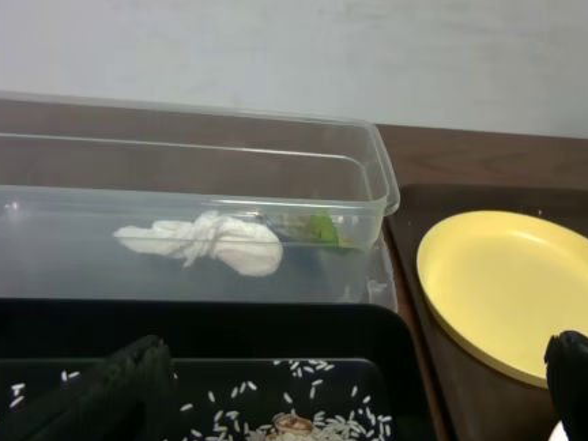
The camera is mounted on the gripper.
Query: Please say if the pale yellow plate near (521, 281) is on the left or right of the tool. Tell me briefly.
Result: Easy: right.
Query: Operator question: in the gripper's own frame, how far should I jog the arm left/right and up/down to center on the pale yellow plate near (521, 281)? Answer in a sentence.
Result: You'd move 13.7 centimeters to the right and 14.9 centimeters down.
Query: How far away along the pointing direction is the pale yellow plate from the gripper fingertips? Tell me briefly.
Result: About 22.9 centimeters, forward only.
